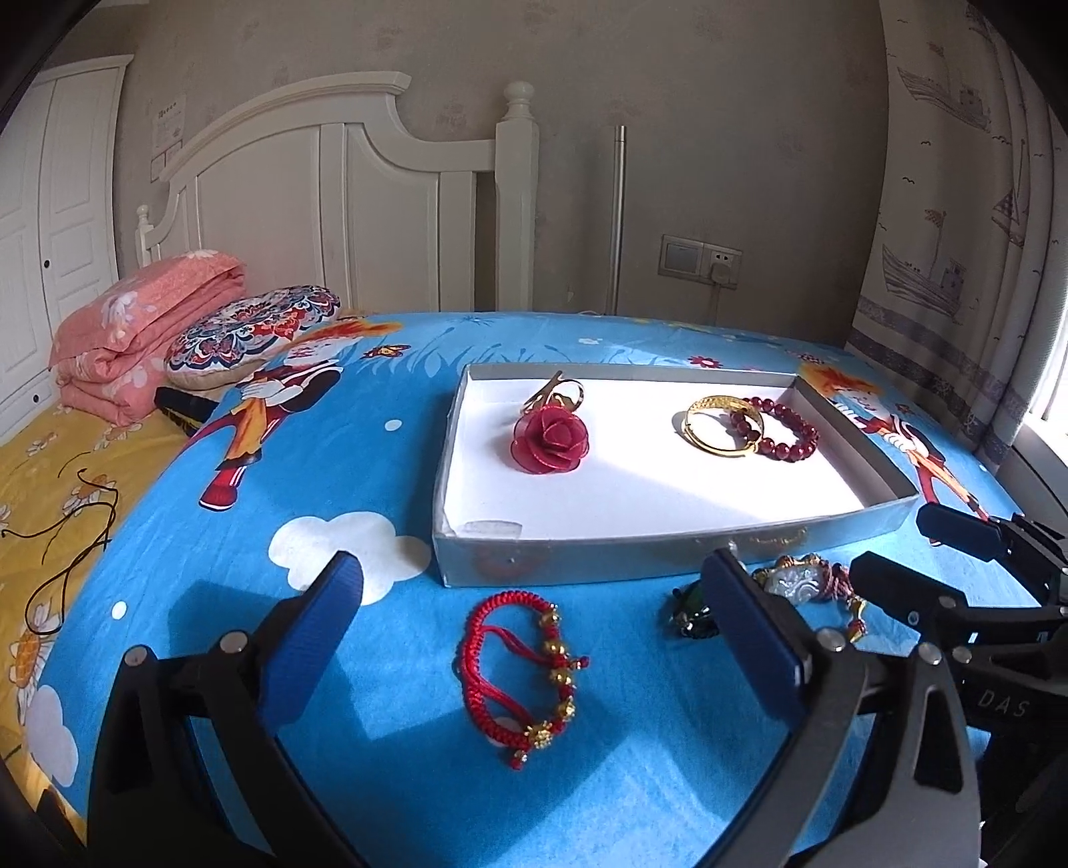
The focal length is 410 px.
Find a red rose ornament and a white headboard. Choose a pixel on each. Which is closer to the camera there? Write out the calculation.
Red rose ornament: pixel (551, 438), depth ~ 23.2 cm
White headboard: pixel (309, 182), depth ~ 74.0 cm
Compare the depths: 23.2 < 74.0
Closer to the camera: red rose ornament
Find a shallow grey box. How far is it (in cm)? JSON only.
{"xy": [468, 559], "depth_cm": 15.8}
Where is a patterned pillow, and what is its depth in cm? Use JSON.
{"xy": [231, 342], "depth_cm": 51.7}
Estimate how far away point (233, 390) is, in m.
0.321
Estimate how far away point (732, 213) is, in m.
0.674
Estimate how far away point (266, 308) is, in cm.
59.1
